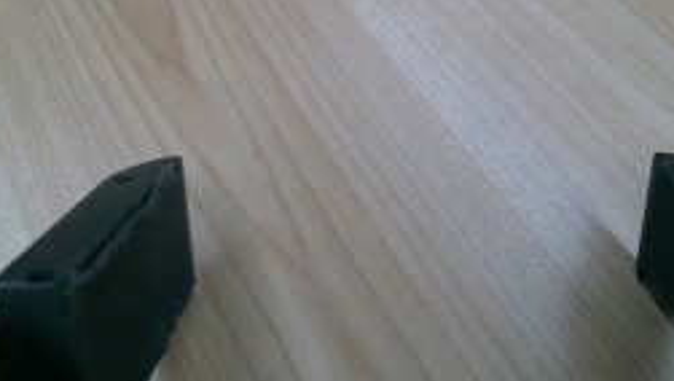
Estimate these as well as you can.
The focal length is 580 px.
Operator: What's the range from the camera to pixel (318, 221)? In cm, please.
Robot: 10.5 cm
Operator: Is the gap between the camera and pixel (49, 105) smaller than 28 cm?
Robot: yep
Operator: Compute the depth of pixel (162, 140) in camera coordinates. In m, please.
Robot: 0.113 m
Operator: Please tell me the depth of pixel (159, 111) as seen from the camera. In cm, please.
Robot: 11.6 cm
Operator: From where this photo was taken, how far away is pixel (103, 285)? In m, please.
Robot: 0.065 m
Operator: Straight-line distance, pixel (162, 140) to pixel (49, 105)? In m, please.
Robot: 0.025 m
